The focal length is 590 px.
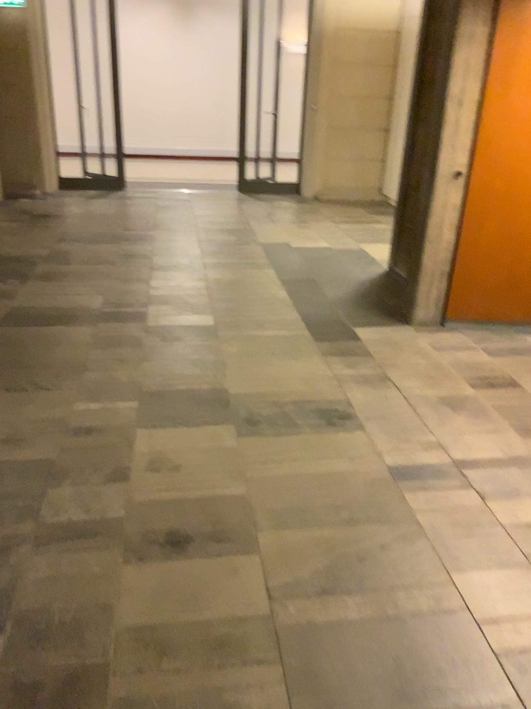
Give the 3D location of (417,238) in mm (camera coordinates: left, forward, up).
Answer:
(-1217, 4707, 861)

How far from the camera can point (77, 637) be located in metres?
1.65

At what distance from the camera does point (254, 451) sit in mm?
2564

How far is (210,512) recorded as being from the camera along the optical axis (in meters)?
2.18

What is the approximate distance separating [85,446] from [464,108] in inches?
109

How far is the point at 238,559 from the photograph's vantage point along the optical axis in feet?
6.44

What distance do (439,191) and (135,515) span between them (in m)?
2.70

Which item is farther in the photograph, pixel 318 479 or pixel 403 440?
pixel 403 440

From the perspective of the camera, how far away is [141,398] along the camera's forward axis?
2943mm

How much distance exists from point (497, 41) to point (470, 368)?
1.84 m

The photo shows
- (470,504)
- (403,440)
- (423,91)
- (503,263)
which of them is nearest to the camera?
(470,504)

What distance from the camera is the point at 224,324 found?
3.91m

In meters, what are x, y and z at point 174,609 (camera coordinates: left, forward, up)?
(0.27, 1.76, -0.78)

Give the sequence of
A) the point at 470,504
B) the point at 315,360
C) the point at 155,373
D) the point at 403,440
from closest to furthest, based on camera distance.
the point at 470,504 < the point at 403,440 < the point at 155,373 < the point at 315,360

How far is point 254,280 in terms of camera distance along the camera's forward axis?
4.82m

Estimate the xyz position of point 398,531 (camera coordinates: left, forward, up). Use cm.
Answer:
(-48, 214, -67)

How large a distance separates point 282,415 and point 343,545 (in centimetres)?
90

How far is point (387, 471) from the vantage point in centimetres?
248

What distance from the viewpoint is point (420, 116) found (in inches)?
184

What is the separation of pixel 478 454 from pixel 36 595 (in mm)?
1864

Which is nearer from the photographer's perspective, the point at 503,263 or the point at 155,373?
the point at 155,373

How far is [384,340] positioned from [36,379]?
210 cm

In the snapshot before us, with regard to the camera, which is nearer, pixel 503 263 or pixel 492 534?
pixel 492 534
